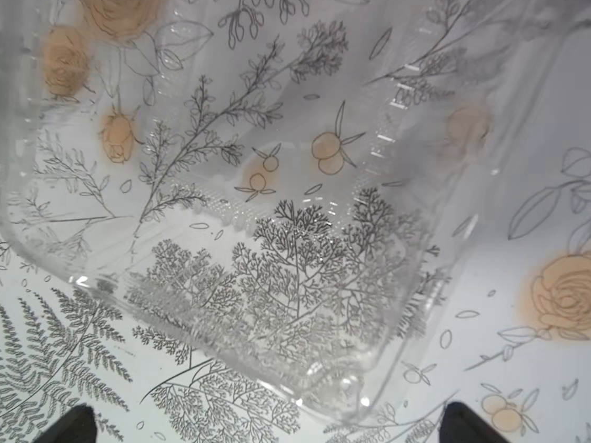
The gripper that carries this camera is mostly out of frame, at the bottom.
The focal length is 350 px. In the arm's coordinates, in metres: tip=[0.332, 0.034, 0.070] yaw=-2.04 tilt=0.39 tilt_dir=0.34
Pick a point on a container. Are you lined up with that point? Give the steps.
Container: pixel (271, 78)
Spot straight below the gripper: (305, 320)
Gap right in the image ~ -0.015 m
Gap up in the image ~ 0.092 m
Image right, in the arm's axes = (cos(yaw), sin(yaw)) = (cos(-2.04), sin(-2.04)) = (-0.452, -0.892)
Image up, in the arm's axes = (-sin(yaw), cos(yaw)) = (0.892, -0.452)
Move = gap right * image right + gap up * image up = -0.015 * (-0.452, -0.892) + 0.092 * (0.892, -0.452) = (0.089, -0.028) m
Target = tip + move = (0.332, 0.034) + (0.089, -0.028) = (0.421, 0.006) m
Distance to move = sqrt(0.089**2 + (-0.028)**2) = 0.093 m
Lined up (within 0.02 m)? 0.093 >= 0.02, so no
